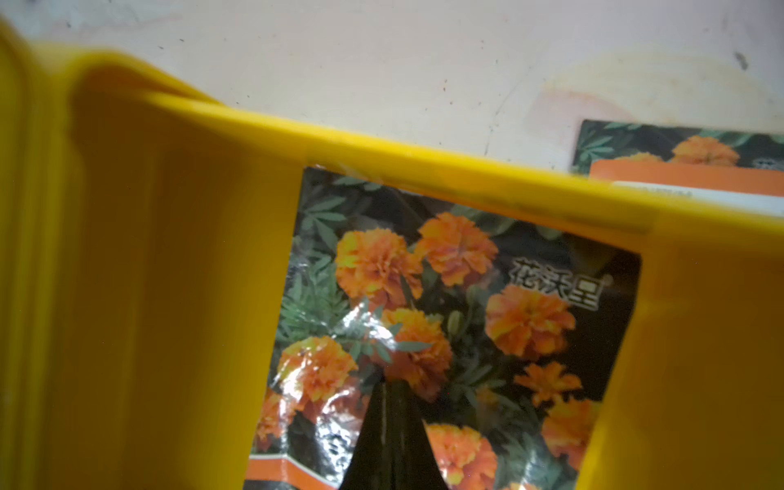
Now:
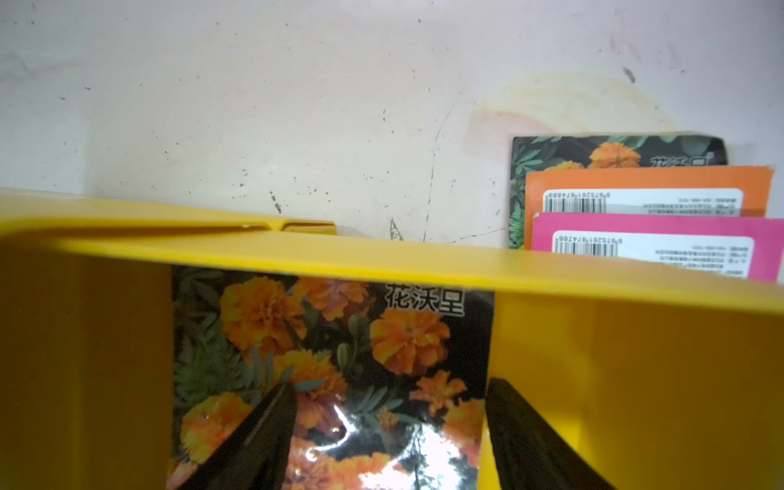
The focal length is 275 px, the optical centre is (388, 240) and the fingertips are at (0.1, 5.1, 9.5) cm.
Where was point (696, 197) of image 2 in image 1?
out of view
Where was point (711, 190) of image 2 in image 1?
out of view
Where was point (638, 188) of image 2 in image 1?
[733, 192]
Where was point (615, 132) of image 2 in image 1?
[709, 125]
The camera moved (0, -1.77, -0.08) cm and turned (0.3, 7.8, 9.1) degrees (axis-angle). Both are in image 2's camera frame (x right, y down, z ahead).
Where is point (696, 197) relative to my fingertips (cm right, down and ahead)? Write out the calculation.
Match in image 1: out of view, so can't triangulate
Depth by eye ~ 14.6 cm
Right of the camera ~ 16.4 cm
Down from the camera ~ -2.1 cm
Offset = (right, down, depth) - fingertips = (16.4, -2.1, 14.6) - (0.1, 5.1, 9.5) = (16.3, -7.2, 5.1) cm
Between the fingers? no
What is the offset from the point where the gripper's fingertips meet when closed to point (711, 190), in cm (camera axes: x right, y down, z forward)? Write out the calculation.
Match in image 1: out of view, so can't triangulate
Depth by eye ~ 14.5 cm
Right of the camera ~ 17.1 cm
Down from the camera ~ -2.4 cm
Offset = (right, down, depth) - fingertips = (17.1, -2.4, 14.5) - (0.1, 5.1, 9.5) = (17.0, -7.5, 5.0) cm
Between the fingers? no
